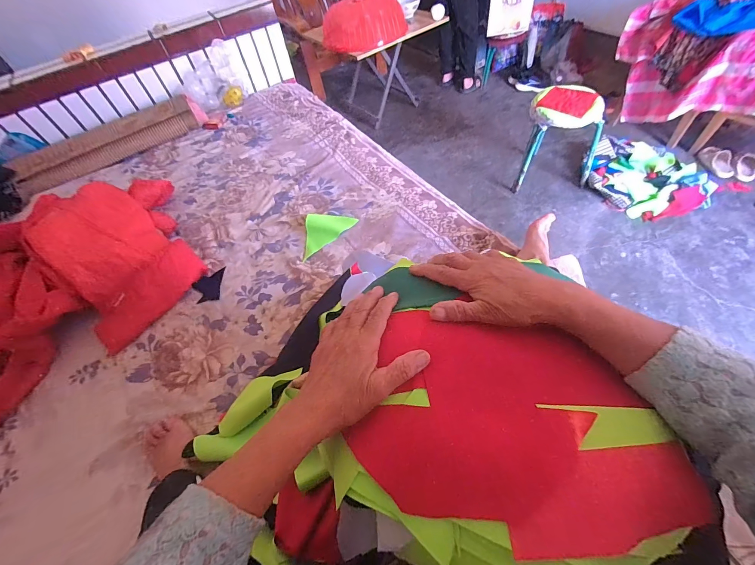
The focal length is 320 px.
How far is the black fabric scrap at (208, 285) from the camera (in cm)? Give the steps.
Opposite edges: (191, 285), (224, 271)
Real span ≈ 9.0 cm
Span in the image = √((224 − 191)² + (285 − 271)²) = 36 px
Distance from the camera = focal length × real span ÷ span in the image = 320 × 9.0 ÷ 36 = 80.0 cm
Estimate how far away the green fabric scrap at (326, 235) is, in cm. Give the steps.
Opposite edges: (304, 222), (358, 221)
Real span ≈ 14.3 cm
Span in the image = √((358 − 304)² + (222 − 221)²) = 54 px
Distance from the camera = focal length × real span ÷ span in the image = 320 × 14.3 ÷ 54 = 84.7 cm
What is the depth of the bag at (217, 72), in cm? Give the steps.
Opposite edges: (226, 44), (183, 94)
Real span ≈ 25.5 cm
Span in the image = √((226 − 183)² + (94 − 44)²) = 66 px
Distance from the camera = focal length × real span ÷ span in the image = 320 × 25.5 ÷ 66 = 123.6 cm
